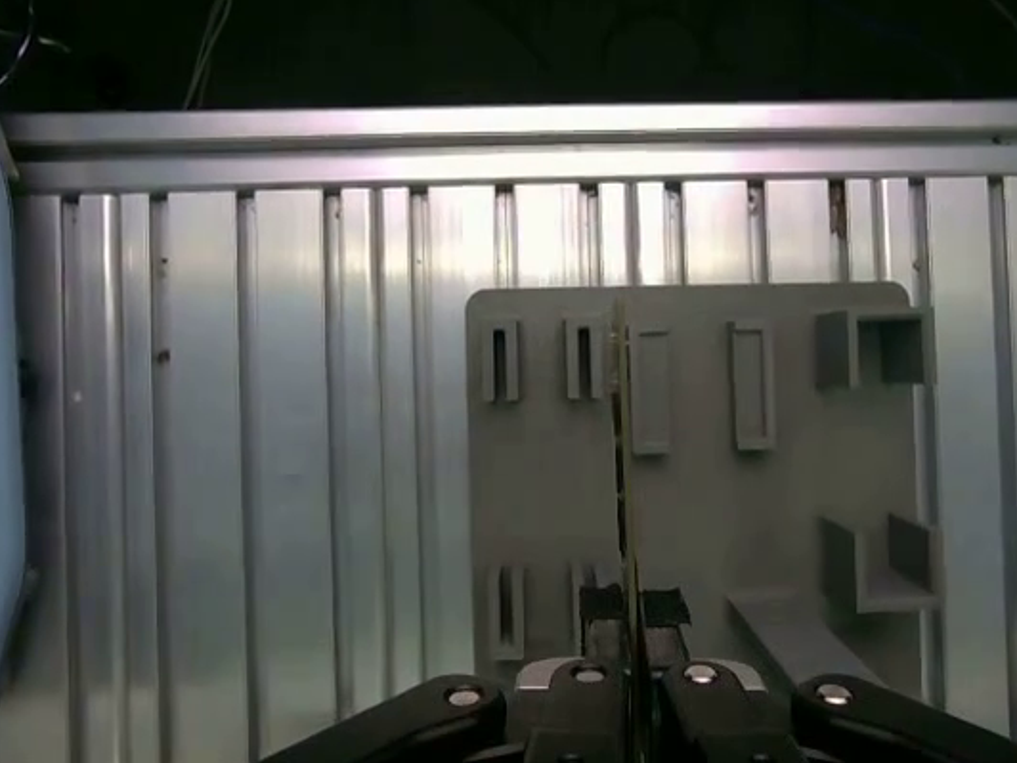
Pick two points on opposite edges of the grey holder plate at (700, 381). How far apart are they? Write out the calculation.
True span ≈ 20.5 cm
Edges: (472, 494), (913, 485)
Span in pixels = sqrt((913 - 472)^2 + (494 - 485)^2) = 441 px
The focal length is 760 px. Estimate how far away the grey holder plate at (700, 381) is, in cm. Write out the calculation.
Depth = focal length * true span / span in pixels = 760 * 20.5 / 441 = 35.3 cm
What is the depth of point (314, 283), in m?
0.349
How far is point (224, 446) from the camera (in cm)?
34.4
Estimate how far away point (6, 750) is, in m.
0.335
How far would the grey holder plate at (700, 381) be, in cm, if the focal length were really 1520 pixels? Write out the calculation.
Depth = focal length * true span / span in pixels = 1520 * 20.5 / 441 = 70.7 cm
